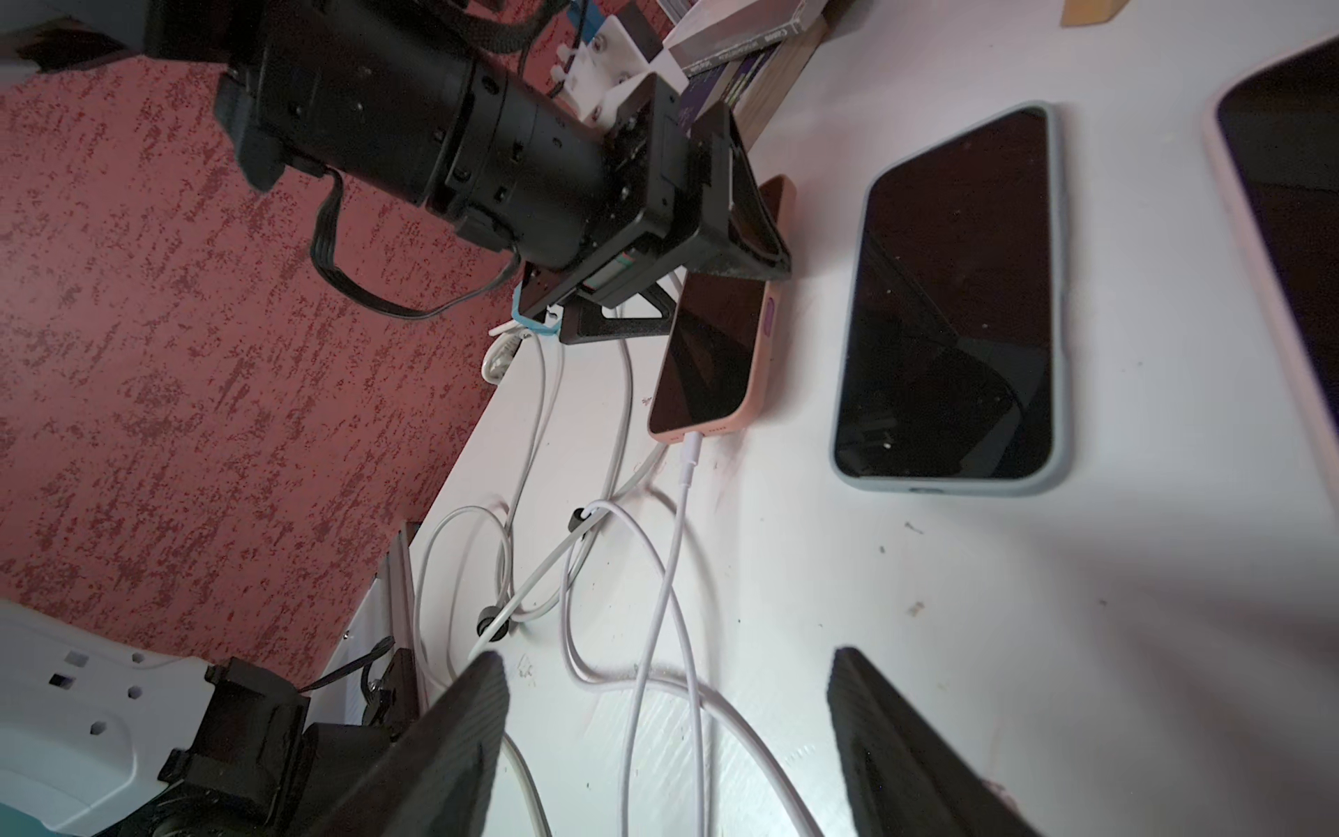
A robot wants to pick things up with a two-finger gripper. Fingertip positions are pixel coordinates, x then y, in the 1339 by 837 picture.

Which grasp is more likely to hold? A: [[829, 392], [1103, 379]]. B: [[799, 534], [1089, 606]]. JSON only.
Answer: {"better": "A", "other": "misses"}

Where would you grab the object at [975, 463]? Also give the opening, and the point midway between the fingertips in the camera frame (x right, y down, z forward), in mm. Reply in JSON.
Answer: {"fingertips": [[842, 289], [1094, 250]], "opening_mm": 88, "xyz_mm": [111, -51, 184]}

